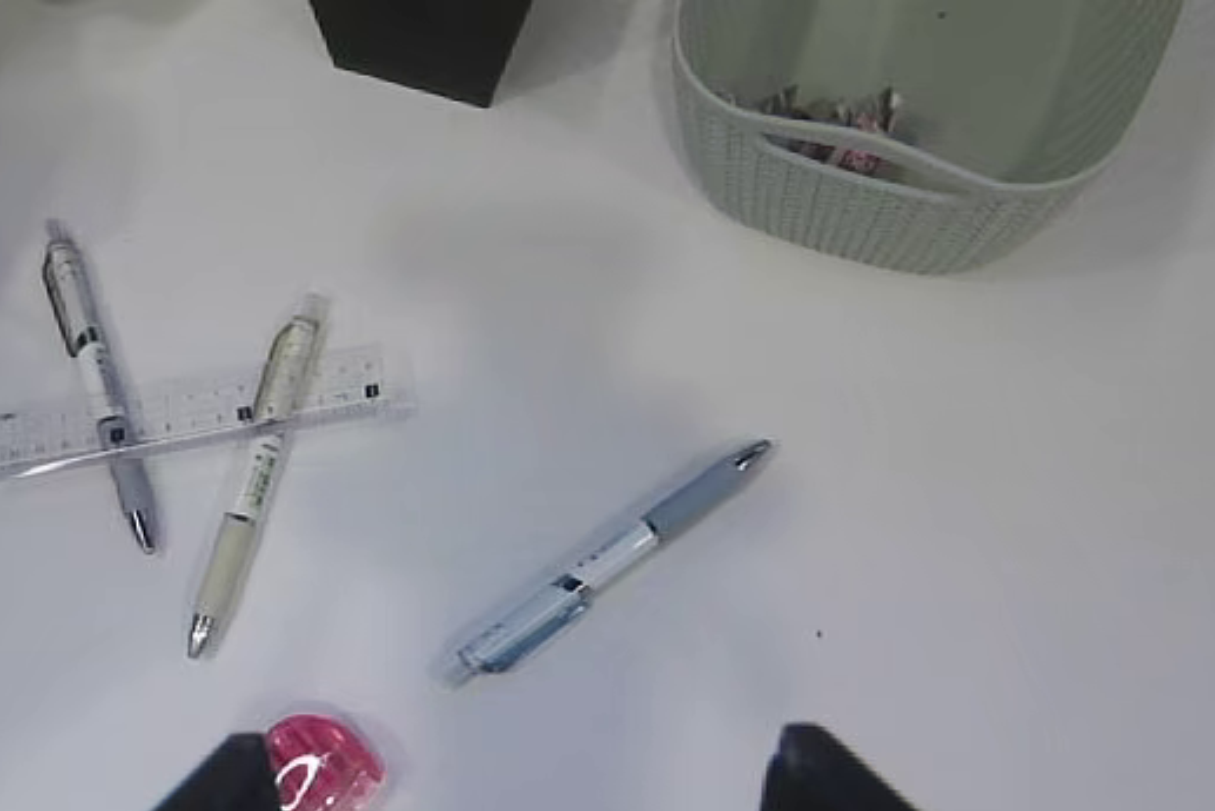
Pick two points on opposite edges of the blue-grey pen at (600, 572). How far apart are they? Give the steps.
Physical size ≈ 14.8 cm
Edges: (453, 683), (774, 442)
Size in the image = √((774 - 453)² + (683 - 442)²) = 401 px
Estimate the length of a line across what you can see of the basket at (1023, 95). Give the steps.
Physical size ≈ 13.9 cm
Edges: (685, 137), (1119, 137)
Size in the image = 1119 - 685 = 434 px
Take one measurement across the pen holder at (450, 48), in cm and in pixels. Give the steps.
Physical size ≈ 7.5 cm
Edges: (330, 54), (508, 54)
Size in the image = 508 - 330 = 178 px
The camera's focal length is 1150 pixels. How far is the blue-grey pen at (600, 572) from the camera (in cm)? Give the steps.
Depth = focal length × physical size / size in the image = 1150 × 14.8 / 401 = 42.4 cm
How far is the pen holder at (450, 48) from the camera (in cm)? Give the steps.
Depth = focal length × physical size / size in the image = 1150 × 7.5 / 178 = 48.5 cm
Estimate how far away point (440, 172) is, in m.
0.47
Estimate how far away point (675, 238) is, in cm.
45.8
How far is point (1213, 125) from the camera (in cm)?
44.8
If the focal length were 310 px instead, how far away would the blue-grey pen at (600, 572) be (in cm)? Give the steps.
Depth = focal length × physical size / size in the image = 310 × 14.8 / 401 = 11.4 cm
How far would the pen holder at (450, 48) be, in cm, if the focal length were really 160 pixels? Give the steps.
Depth = focal length × physical size / size in the image = 160 × 7.5 / 178 = 6.7 cm
